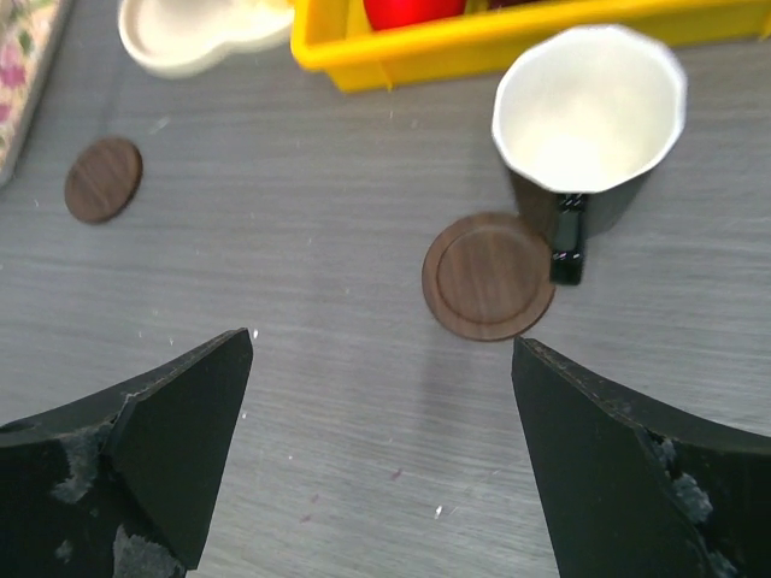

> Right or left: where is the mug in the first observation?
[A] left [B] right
B
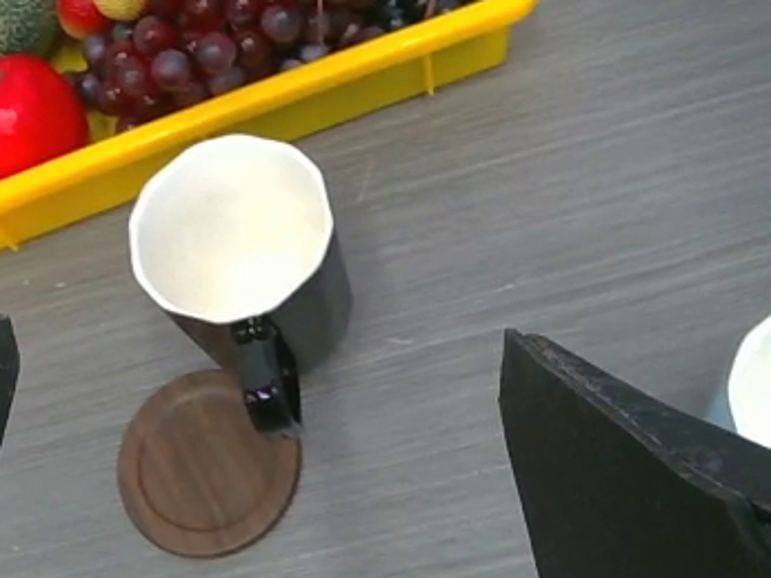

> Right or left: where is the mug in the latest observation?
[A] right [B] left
B
